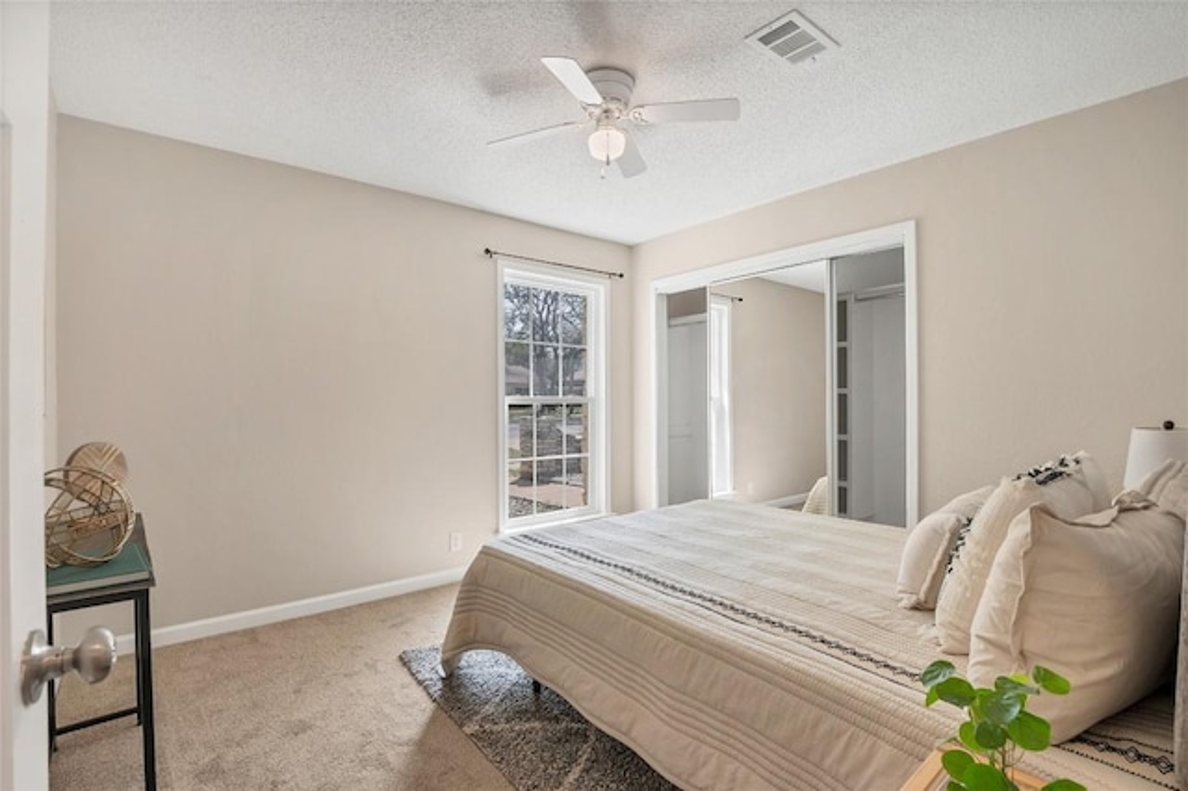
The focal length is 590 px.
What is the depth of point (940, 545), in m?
1.752
